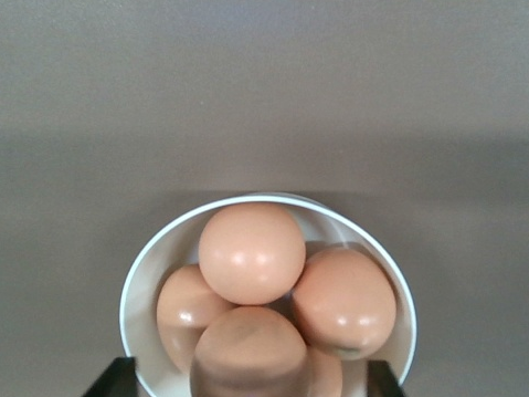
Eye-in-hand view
Should the TCP slide left or right to align with the white bowl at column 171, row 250?
Answer: Left, I think.
Project the fingertip-to-white bowl vector onto the approach axis: how long is it, in m?
Answer: Still 0.022 metres.
Along the approach direction, how far is the small smooth orange-brown egg at column 188, row 305 past the fingertips, in m?
Answer: About 0.015 metres, forward only.
Is the small smooth orange-brown egg at column 188, row 305 leftwards compared to the claw?
Answer: Yes.
Vertically, in the tool's frame, how far is it from the tool tip's line to the small smooth orange-brown egg at column 188, row 305, in m?
Answer: Offset is 0.021 metres up.
